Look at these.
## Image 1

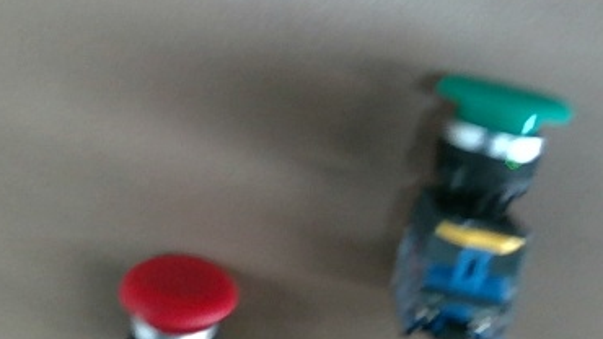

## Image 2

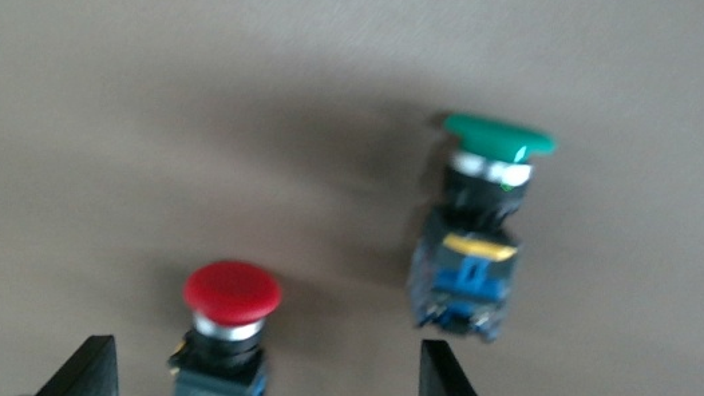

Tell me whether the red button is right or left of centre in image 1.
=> left
